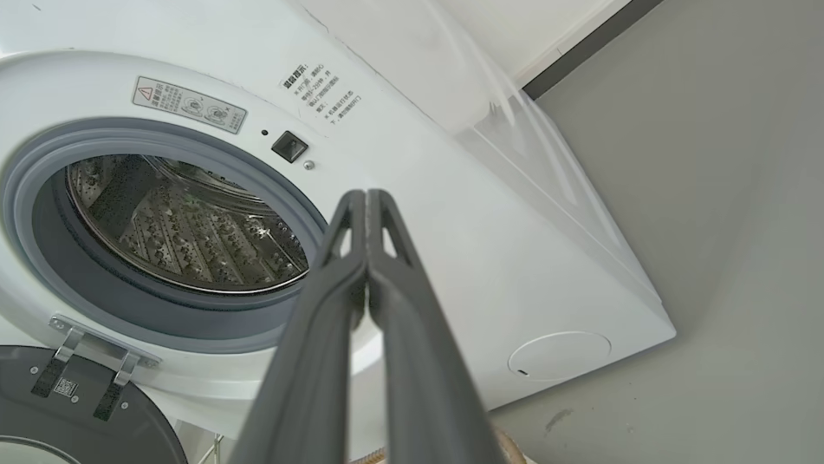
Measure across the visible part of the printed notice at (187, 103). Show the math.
True span: about 8.0 cm
Endpoints: (135, 88), (242, 120)
Apparent span = sqrt((242 - 135)^2 + (120 - 88)^2) = 112 px
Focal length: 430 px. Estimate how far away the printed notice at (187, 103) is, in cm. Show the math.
Depth = focal length * true span / apparent span = 430 * 8.0 / 112 = 30.7 cm
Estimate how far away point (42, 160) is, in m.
0.355
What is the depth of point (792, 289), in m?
0.414
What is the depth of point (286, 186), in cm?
36.6
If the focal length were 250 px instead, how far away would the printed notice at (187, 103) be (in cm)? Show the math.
Depth = focal length * true span / apparent span = 250 * 8.0 / 112 = 17.9 cm
